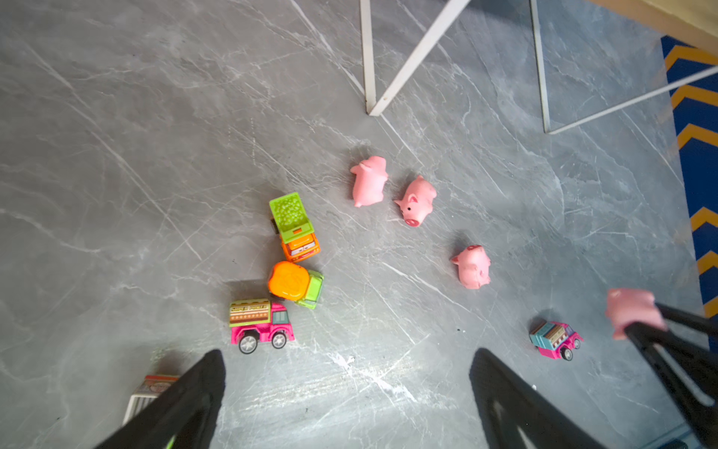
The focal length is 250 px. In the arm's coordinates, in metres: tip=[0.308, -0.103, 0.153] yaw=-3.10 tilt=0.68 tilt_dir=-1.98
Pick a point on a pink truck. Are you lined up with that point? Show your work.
Pink truck: pixel (258, 317)
Going straight down, the gripper lands at: (298, 305)
Offset right in the image ~ -0.031 m
Offset up in the image ~ -0.005 m
Image right, in the arm's axes = (cos(yaw), sin(yaw)) = (cos(-3.10), sin(-3.10)) = (-0.999, -0.042)
Image up, in the arm's axes = (-sin(yaw), cos(yaw)) = (0.042, -0.999)
Move = offset right * image right + offset up * image up = -0.031 * (-0.999, -0.042) + (-0.005) * (0.042, -0.999) = (0.031, 0.006) m
New position = tip + move = (0.308, -0.103) + (0.031, 0.006) = (0.339, -0.097) m
Length of the move = sqrt(0.031**2 + 0.006**2) = 0.032 m
Lined up (within 0.02 m)? 0.032 >= 0.02, so no
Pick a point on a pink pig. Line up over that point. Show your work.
Pink pig: pixel (420, 195)
Going straight down, the gripper lands at: (298, 305)
Offset right in the image ~ 0.114 m
Offset up in the image ~ 0.093 m
Image right, in the arm's axes = (cos(yaw), sin(yaw)) = (cos(-3.10), sin(-3.10)) = (-0.999, -0.042)
Image up, in the arm's axes = (-sin(yaw), cos(yaw)) = (0.042, -0.999)
Move = offset right * image right + offset up * image up = 0.114 * (-0.999, -0.042) + 0.093 * (0.042, -0.999) = (-0.110, -0.098) m
New position = tip + move = (0.308, -0.103) + (-0.110, -0.098) = (0.198, -0.201) m
Length of the move = sqrt((-0.110)**2 + (-0.098)**2) = 0.147 m
Lined up already (within 0.02 m)? 0.147 >= 0.02, so no
